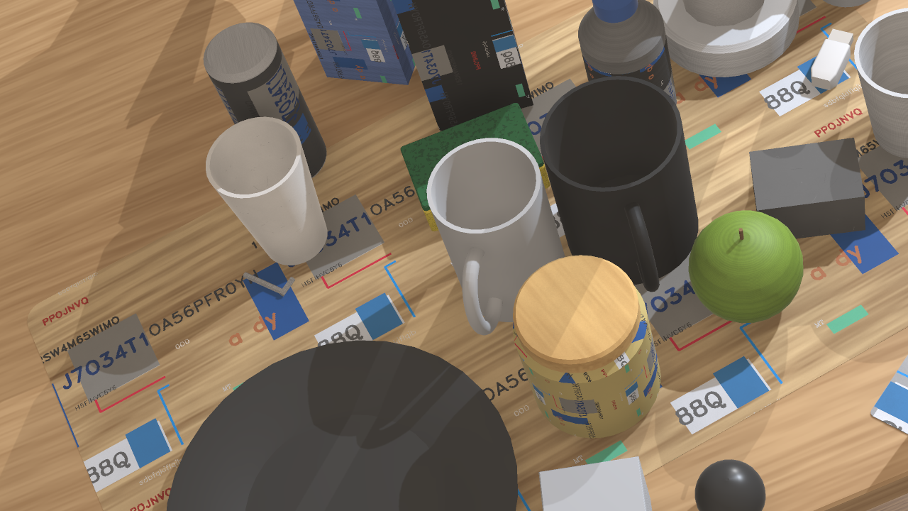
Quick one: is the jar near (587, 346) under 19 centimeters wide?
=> yes
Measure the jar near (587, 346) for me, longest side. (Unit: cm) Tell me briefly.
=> About 12.1 centimeters.
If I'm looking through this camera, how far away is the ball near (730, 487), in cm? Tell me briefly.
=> It's about 101.1 centimeters away.
